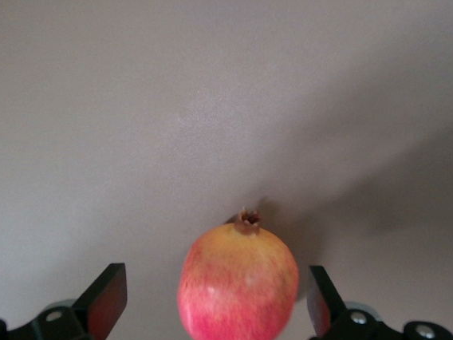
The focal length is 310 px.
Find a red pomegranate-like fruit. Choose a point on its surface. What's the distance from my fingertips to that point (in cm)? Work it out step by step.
Where the fingertips would meet: pixel (219, 272), depth ≈ 16.4 cm
Red pomegranate-like fruit: pixel (238, 284), depth ≈ 16.4 cm
Ahead = object depth - fingertip depth = 16.4 - 16.4 = 0.0 cm
Right of the fingertips ≈ 1.0 cm
Down from the fingertips ≈ 0.7 cm
Straight-line distance = sqrt(ahead^2 + right^2 + down^2) = sqrt(0.0^2 + 1.0^2 + 0.7^2) = 1.2 cm
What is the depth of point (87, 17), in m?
0.230
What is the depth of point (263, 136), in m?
0.213
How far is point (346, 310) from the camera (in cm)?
11.0
